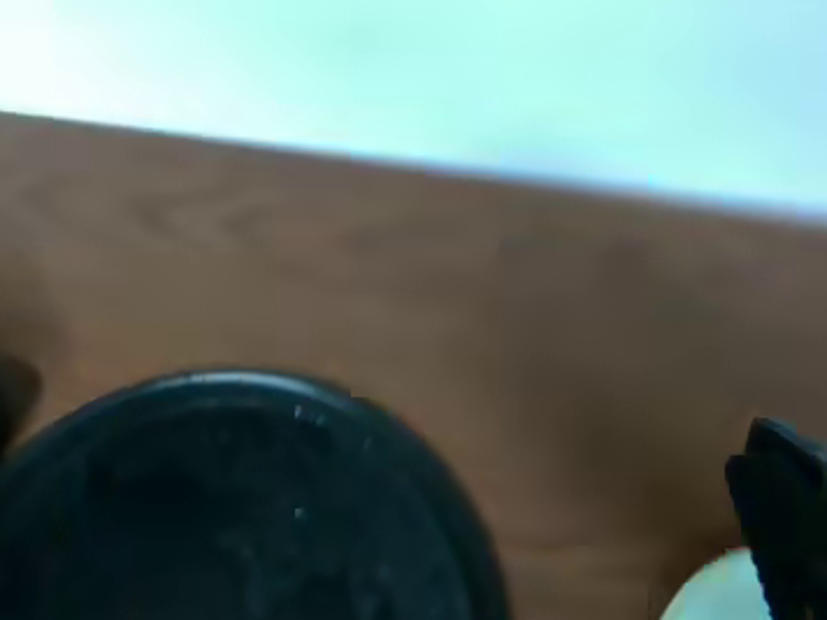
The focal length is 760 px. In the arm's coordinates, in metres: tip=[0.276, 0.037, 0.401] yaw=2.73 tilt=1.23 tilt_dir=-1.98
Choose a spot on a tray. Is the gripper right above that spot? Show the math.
Tray: at (238, 514)
Going straight down, the gripper lands: below the image
Offset right in the image ≈ -0.077 m
Offset up in the image ≈ 0.180 m
Image right, in the arm's axes = (cos(yaw), sin(yaw)) = (cos(2.73), sin(2.73)) = (-0.916, 0.400)
Image up, in the arm's axes = (-sin(yaw), cos(yaw)) = (-0.400, -0.916)
Move = offset right × image right + offset up × image up = -0.077 × (-0.916, 0.400) + 0.180 × (-0.400, -0.916) = (-0.001, -0.196) m
Goal = tip + move = (0.276, 0.037) + (-0.001, -0.196) = (0.275, -0.159) m
Length of the move = √((-0.001)² + (-0.196)²) = 0.196 m
Lined up (within 0.02 m)? 0.196 ≥ 0.02, so no
